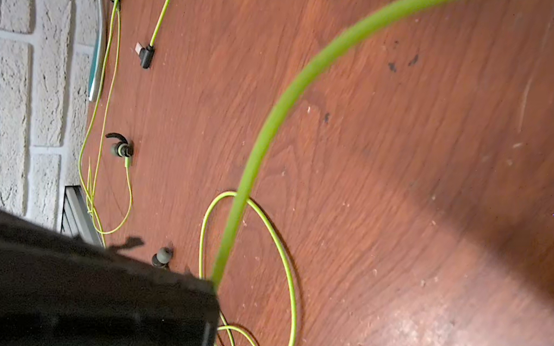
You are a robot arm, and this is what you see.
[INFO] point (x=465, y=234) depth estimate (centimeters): 12.4
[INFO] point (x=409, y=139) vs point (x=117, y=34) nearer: point (x=409, y=139)
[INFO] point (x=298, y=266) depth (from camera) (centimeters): 17.7
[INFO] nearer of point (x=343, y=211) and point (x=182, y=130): point (x=343, y=211)
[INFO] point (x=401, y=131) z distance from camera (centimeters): 14.0
